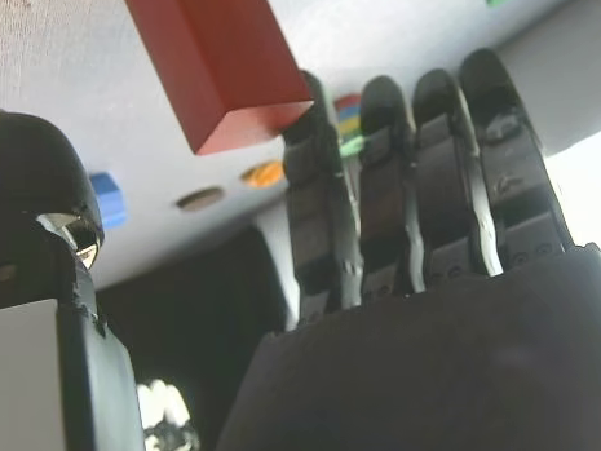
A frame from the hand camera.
**How much distance separates the camera from the point at 211,171?
A) 11.8 cm
B) 36.3 cm
C) 20.7 cm**
B) 36.3 cm

**Find the difference in distance from the camera, the point at 119,118 versus the point at 94,57.
A) 5.1 cm
B) 3.1 cm**
A) 5.1 cm

**I want to know how far the point at 568,102 is from the camera.
A) 66.6 cm
B) 32.5 cm**
B) 32.5 cm

**quick q: the point at 517,7 under 66 cm from the cam?
A) Yes
B) No**
A) Yes

**Next, the distance between the point at 211,171 and the point at 568,102.
A) 30.0 cm
B) 12.3 cm
C) 7.9 cm
D) 19.2 cm**
A) 30.0 cm

